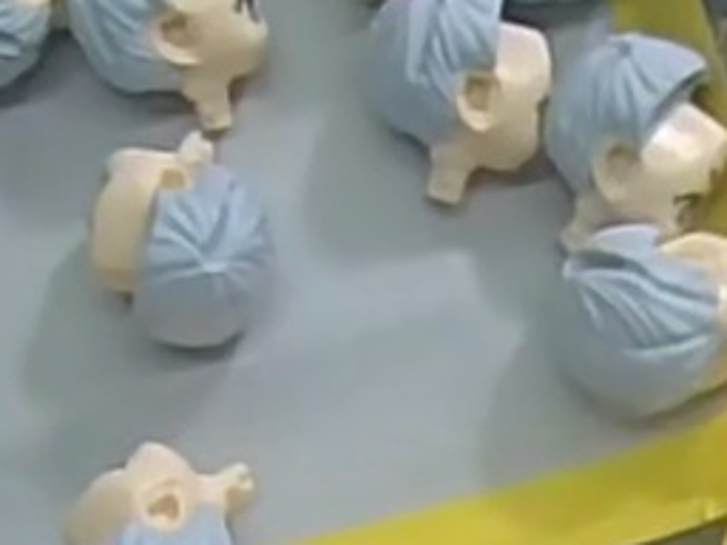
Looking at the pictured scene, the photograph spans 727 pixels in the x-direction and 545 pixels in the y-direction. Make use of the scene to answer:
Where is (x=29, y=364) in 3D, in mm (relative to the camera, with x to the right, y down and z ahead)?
(-48, 13, 261)

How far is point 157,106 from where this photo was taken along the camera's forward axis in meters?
0.266

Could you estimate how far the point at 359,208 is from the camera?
263 millimetres

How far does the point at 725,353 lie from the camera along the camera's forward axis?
0.788ft

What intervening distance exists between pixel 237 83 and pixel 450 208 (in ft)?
0.117

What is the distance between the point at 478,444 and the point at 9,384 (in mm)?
67

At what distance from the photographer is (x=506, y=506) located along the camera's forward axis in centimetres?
25.5

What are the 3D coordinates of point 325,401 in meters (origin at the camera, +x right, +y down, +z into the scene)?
(-0.005, 0.018, 0.259)

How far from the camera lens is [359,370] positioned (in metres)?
0.259

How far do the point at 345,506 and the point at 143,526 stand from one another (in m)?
0.034

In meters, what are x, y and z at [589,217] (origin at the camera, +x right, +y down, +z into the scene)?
(0.031, -0.007, 0.255)

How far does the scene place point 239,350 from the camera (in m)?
0.259

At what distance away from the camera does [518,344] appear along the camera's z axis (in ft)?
0.851

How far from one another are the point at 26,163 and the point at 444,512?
3.11 inches

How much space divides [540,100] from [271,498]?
0.066 metres

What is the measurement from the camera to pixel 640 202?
0.816 feet

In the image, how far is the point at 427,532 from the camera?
10.00 inches

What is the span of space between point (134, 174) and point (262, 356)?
0.032 m
